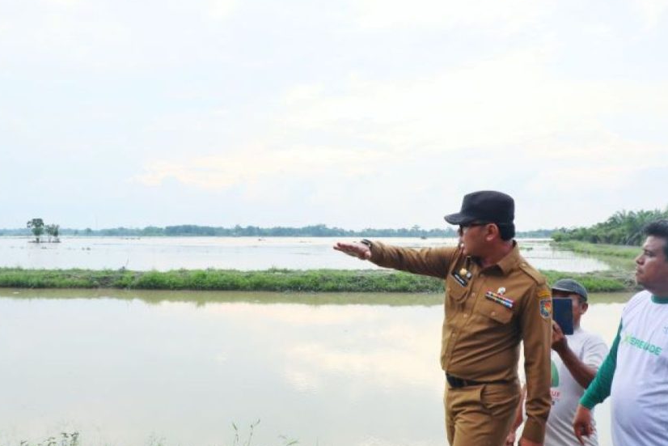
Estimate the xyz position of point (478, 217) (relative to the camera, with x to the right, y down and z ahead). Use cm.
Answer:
(51, -2, 183)

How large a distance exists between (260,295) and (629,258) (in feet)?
57.1

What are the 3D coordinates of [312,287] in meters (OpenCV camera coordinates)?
(-0.60, 1.80, 14.07)

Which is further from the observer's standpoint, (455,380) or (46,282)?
(46,282)

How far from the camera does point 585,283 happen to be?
13306mm

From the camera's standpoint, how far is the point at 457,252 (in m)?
2.10

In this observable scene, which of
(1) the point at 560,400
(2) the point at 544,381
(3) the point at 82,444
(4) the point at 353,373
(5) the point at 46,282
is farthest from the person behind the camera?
(5) the point at 46,282

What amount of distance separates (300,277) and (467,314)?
12801 millimetres

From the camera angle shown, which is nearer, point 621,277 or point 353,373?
point 353,373

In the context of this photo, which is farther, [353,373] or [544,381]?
[353,373]

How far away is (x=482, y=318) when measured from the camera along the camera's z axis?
1.82 metres

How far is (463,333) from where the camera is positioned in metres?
1.85

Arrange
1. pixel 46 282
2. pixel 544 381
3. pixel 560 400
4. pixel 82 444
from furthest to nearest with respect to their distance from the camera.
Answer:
pixel 46 282 > pixel 82 444 > pixel 560 400 > pixel 544 381

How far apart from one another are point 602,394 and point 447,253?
76 cm

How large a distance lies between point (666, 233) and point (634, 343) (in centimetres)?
36

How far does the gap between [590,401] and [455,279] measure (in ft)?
2.13

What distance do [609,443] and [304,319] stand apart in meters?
6.32

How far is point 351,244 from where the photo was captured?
216 cm

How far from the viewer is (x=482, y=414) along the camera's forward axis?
176cm

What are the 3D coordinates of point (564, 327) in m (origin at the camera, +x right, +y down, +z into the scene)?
(0.95, 0.43, 2.11)

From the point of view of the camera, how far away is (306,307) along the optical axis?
37.2 ft

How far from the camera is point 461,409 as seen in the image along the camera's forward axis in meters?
1.82

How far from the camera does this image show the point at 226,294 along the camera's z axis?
13225mm
